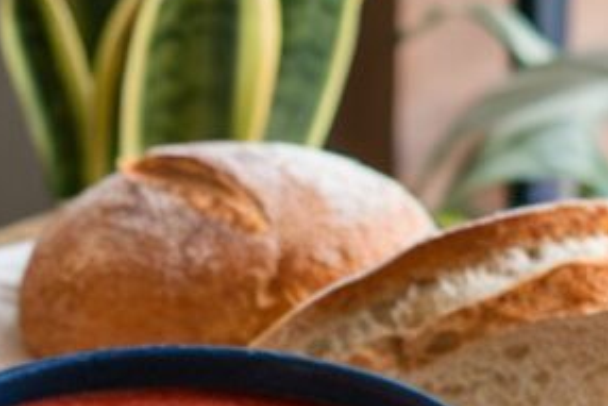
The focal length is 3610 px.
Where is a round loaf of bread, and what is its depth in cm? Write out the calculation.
Pixel: (209, 245)
Opposite edges: (22, 296), (409, 194)
Size in pixels = sqrt((409 - 22)**2 + (296 - 194)**2) = 400 px
Real size ~ 13.1 cm
Distance from the camera = focal length * real size / size in pixels = 3610 * 13.1 / 400 = 118.2 cm
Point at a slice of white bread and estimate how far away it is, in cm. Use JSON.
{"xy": [479, 281], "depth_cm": 110.7}
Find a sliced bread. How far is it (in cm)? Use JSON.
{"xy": [577, 381], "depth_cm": 111.3}
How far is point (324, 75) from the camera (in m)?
1.488
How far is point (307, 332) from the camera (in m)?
1.115
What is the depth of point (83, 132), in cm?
150.0
